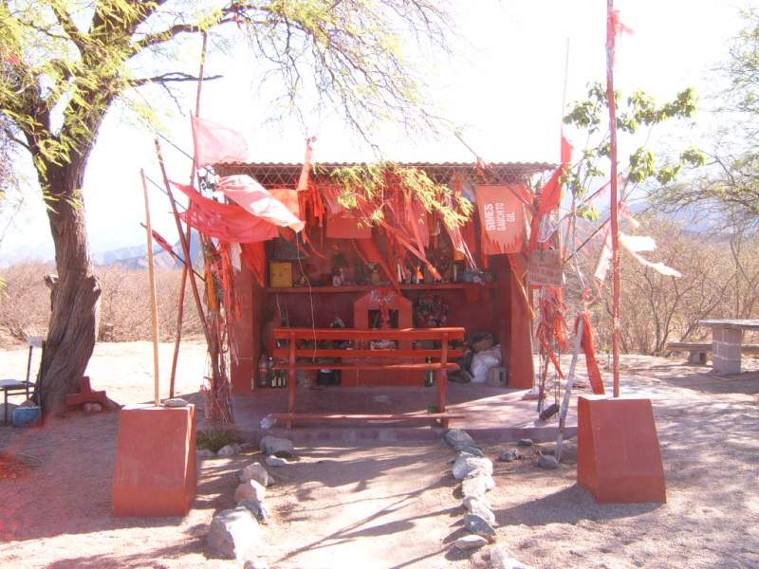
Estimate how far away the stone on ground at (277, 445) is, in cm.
646.9
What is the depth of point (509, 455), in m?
6.211
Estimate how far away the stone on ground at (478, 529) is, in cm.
436.7
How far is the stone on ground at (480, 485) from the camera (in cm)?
528.1
